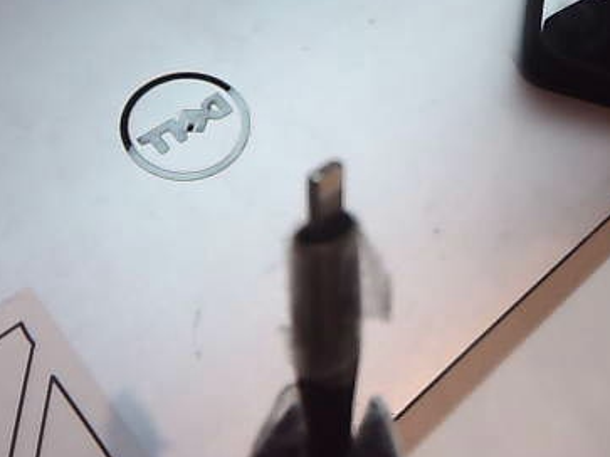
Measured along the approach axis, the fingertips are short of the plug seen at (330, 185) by 14.3 centimeters.
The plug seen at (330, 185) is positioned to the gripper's left.
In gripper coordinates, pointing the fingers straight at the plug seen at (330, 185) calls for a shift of 1.7 centimeters to the left and 5.7 centimeters down.
